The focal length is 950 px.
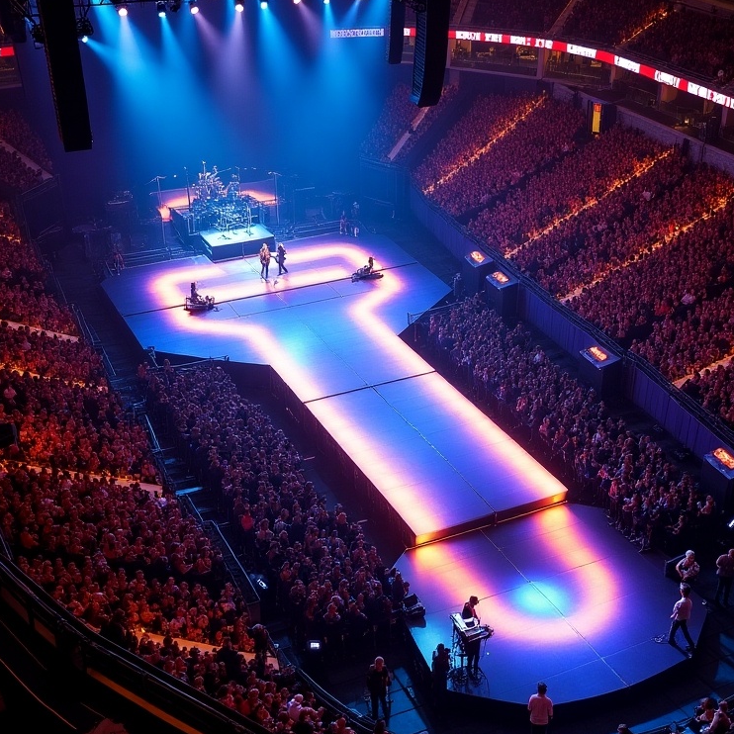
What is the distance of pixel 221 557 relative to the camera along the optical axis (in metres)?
17.7

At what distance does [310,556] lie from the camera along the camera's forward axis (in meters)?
17.9

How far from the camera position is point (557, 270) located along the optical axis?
28.2 m

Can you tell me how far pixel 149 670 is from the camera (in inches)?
303

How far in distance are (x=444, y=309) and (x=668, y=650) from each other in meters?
14.7

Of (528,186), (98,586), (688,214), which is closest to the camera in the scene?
(98,586)

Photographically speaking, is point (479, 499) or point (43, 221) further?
point (43, 221)

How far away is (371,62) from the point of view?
40.2 metres

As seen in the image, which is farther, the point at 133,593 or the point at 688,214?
the point at 688,214

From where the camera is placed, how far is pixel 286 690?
1421 cm

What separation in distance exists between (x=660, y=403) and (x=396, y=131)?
2041 cm

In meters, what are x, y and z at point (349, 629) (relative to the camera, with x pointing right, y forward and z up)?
(-0.31, 16.68, -4.64)

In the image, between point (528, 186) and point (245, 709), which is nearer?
point (245, 709)

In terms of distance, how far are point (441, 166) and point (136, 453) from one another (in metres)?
20.5

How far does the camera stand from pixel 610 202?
3009cm

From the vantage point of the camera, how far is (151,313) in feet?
97.9

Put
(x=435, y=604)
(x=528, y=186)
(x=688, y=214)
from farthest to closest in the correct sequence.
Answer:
(x=528, y=186) > (x=688, y=214) > (x=435, y=604)

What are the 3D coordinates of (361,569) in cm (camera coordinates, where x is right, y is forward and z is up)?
(-10, 1715, -367)

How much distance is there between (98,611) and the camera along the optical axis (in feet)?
42.1

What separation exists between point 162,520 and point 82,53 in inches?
967

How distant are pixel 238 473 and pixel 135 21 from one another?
23.1 metres

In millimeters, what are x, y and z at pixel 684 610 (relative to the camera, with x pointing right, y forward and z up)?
(5516, 16231, -4240)

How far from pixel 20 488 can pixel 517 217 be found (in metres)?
20.0
